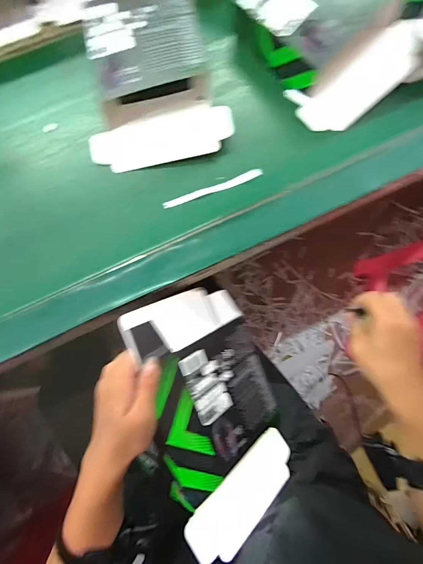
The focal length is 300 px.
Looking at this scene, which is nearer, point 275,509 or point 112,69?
point 275,509

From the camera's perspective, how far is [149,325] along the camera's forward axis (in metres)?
0.369

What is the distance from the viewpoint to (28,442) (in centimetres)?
110.9

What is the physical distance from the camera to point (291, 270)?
1.196m

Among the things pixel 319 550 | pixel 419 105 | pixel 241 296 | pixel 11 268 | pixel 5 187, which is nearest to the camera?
pixel 319 550

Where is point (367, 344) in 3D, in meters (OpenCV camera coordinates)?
(0.199, 0.080, 0.377)

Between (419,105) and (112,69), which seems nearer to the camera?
(112,69)

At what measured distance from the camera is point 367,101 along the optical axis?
1.531ft

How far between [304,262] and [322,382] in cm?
46.3

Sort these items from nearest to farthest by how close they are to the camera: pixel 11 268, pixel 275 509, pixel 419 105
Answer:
pixel 275 509, pixel 419 105, pixel 11 268

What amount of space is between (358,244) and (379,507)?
3.116 ft

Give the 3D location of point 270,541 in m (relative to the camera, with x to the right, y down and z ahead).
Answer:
(0.068, 0.300, 0.334)

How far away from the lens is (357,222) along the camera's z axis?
1.207 metres

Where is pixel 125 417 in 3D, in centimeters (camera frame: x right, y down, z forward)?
(-9.1, 14.3, 31.3)

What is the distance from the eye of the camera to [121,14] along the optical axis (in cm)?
45.4

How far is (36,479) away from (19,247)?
2.844ft

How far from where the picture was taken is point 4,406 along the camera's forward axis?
107.0cm

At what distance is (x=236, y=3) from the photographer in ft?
1.545

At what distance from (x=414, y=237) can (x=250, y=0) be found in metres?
1.200

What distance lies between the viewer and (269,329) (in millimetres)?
1140

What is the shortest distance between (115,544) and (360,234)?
1239 mm

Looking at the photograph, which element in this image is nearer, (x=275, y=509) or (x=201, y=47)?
(x=275, y=509)

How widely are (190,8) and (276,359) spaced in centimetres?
99.1
